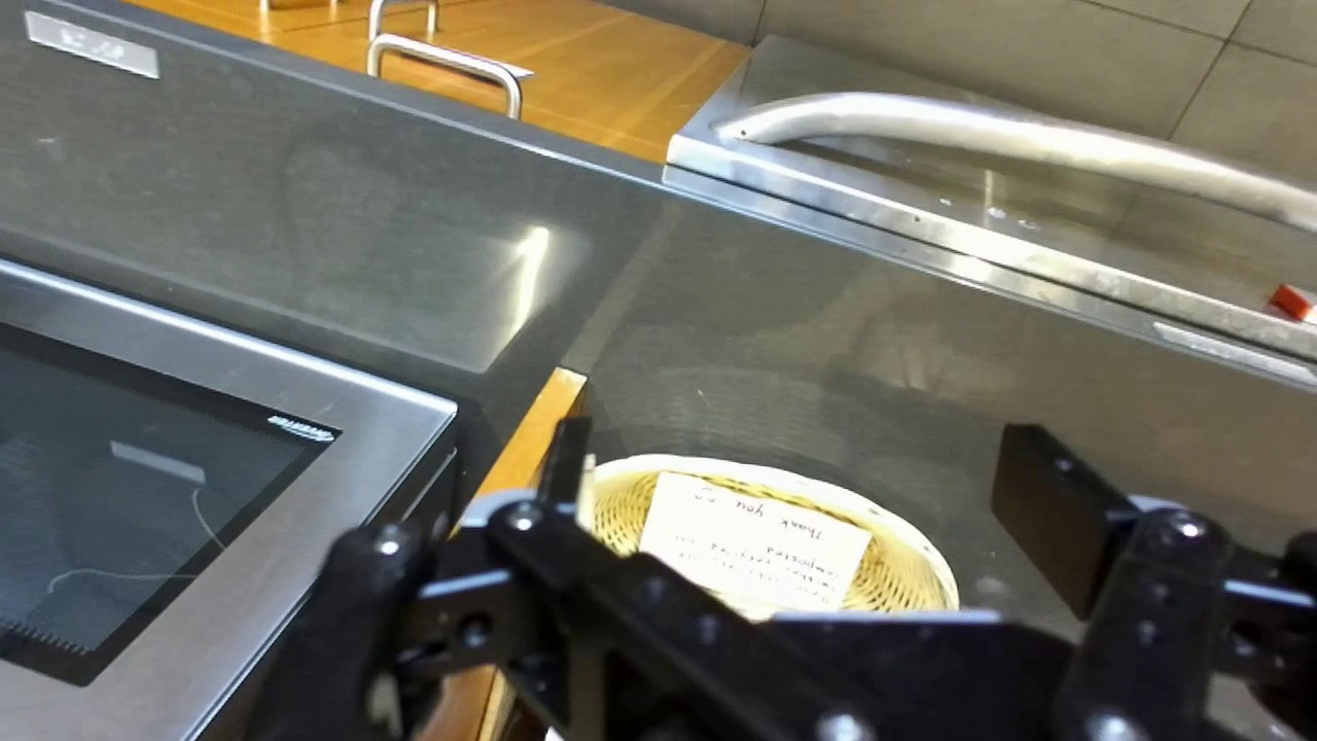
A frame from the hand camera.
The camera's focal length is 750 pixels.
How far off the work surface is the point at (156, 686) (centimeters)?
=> 21.1 cm
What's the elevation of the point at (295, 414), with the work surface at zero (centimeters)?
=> 6.2 cm
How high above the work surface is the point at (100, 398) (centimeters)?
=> 9.0 cm
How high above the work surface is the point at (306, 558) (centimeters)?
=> 14.1 cm
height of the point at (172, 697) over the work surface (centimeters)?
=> 21.3 cm
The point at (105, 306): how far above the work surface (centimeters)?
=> 2.9 cm
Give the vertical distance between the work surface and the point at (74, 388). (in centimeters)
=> 8.9 cm
